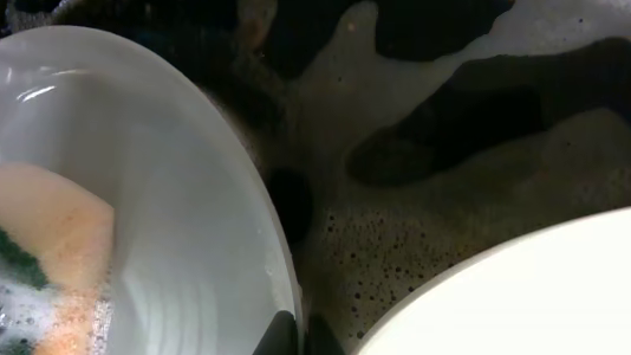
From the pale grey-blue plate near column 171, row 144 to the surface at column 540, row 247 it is 11.3 centimetres.
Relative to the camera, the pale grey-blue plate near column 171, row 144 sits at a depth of 13.1 centimetres.
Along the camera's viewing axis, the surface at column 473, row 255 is 10.0 centimetres out.
